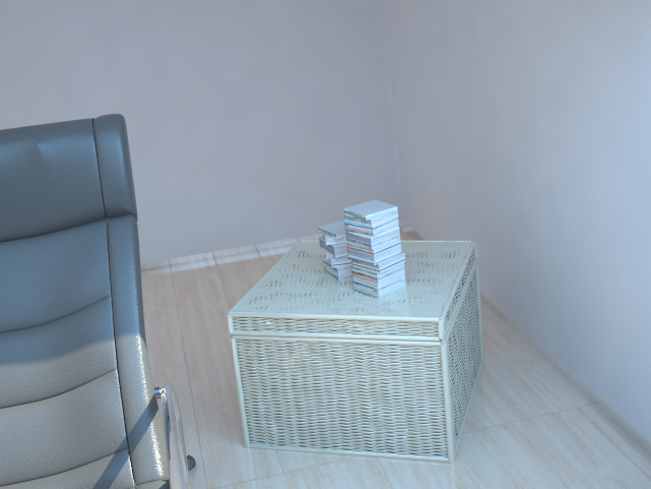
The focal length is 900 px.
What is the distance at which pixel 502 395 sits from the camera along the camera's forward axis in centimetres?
335

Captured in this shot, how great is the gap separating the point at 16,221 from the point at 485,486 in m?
1.61

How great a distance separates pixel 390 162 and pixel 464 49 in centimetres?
143

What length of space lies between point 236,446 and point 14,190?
1249 mm

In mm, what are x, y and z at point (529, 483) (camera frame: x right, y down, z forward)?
(633, 737, 2824)

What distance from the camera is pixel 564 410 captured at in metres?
3.20

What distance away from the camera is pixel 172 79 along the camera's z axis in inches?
190

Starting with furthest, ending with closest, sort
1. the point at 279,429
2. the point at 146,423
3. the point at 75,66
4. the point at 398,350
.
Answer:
the point at 75,66
the point at 279,429
the point at 398,350
the point at 146,423

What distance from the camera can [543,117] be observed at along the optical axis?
10.5ft

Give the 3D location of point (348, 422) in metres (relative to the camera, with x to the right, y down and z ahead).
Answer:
(0.08, 0.59, 3.05)

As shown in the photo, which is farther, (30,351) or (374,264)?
(374,264)

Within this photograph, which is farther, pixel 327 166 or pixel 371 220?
pixel 327 166

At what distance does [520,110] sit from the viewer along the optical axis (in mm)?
3407

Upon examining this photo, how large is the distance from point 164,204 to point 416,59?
161 cm

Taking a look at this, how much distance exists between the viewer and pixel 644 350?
2.81 metres

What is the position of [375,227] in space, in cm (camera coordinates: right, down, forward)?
(16, -6, 295)

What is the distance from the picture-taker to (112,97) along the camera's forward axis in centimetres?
479

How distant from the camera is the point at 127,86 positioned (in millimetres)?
4794

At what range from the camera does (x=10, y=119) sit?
4.72 m

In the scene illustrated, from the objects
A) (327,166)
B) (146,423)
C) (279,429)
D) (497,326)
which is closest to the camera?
(146,423)

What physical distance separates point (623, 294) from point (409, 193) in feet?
7.68

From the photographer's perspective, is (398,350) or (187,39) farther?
(187,39)

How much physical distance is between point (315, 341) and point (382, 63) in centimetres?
250
